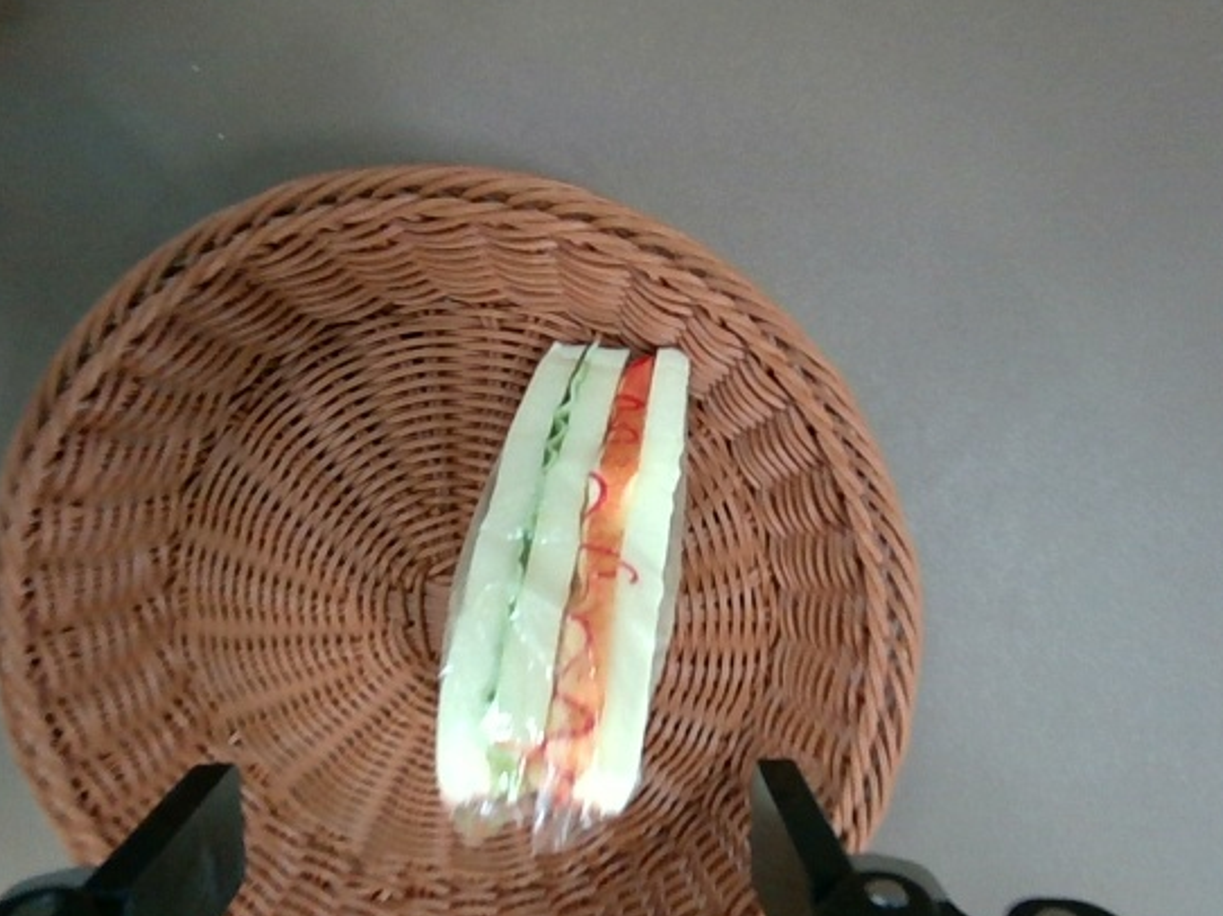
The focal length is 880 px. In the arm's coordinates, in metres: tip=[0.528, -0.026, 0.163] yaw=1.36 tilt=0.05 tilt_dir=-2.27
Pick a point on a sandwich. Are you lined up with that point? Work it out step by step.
Sandwich: at (569, 576)
Where the gripper would land: (571, 669)
Offset right in the picture ≈ -0.001 m
Offset up in the picture ≈ 0.020 m
Picture right, in the arm's axes = (cos(yaw), sin(yaw)) = (cos(1.36), sin(1.36)) = (0.209, 0.978)
Picture up, in the arm's axes = (-sin(yaw), cos(yaw)) = (-0.978, 0.209)
Move = offset right · picture right + offset up · picture up = -0.001 · (0.209, 0.978) + 0.020 · (-0.978, 0.209) = (-0.020, 0.003) m
Target = tip + move = (0.528, -0.026) + (-0.020, 0.003) = (0.508, -0.023) m
Length of the move = √((-0.020)² + 0.003²) = 0.02022 m
Lined up (within 0.02 m)? 0.02022 ≥ 0.02, so no
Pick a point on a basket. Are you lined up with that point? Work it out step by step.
Basket: at (179, 501)
Where the gripper would land: (571, 669)
Offset right in the picture ≈ -0.146 m
Offset up in the picture ≈ 0.028 m
Picture right, in the arm's axes = (cos(yaw), sin(yaw)) = (cos(1.36), sin(1.36)) = (0.209, 0.978)
Picture up, in the arm's axes = (-sin(yaw), cos(yaw)) = (-0.978, 0.209)
Move = offset right · picture right + offset up · picture up = -0.146 · (0.209, 0.978) + 0.028 · (-0.978, 0.209) = (-0.058, -0.137) m
Target = tip + move = (0.528, -0.026) + (-0.058, -0.137) = (0.470, -0.163) m
Length of the move = √((-0.058)² + (-0.137)²) = 0.149 m
Lined up (within 0.02 m)? 0.149 ≥ 0.02, so no
